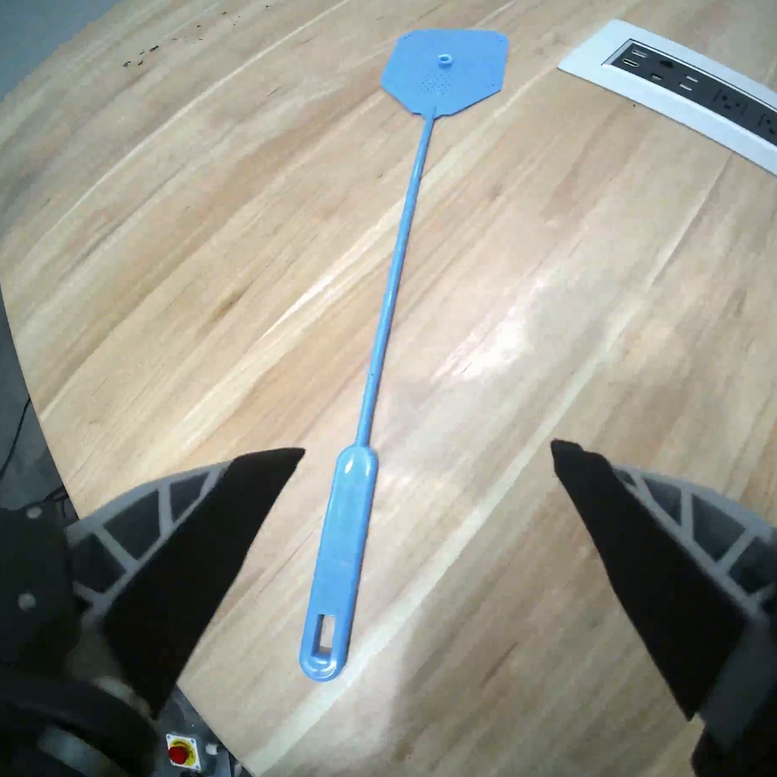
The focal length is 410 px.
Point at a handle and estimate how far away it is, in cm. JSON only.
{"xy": [335, 585], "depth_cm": 19.4}
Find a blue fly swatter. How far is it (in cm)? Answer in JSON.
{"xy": [441, 71], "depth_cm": 34.4}
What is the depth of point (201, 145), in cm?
34.1
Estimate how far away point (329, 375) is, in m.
0.242
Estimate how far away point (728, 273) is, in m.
0.242
